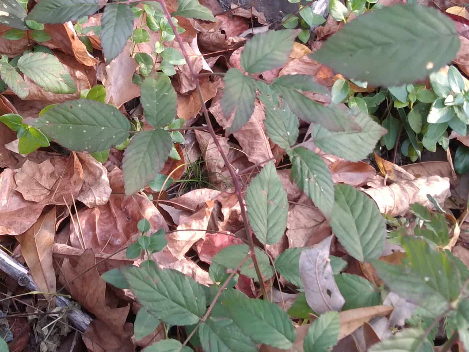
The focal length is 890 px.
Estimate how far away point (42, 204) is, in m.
1.06
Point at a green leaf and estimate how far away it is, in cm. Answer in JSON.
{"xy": [392, 45], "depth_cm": 50.9}
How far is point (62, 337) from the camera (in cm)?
101.8
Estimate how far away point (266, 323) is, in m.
0.65
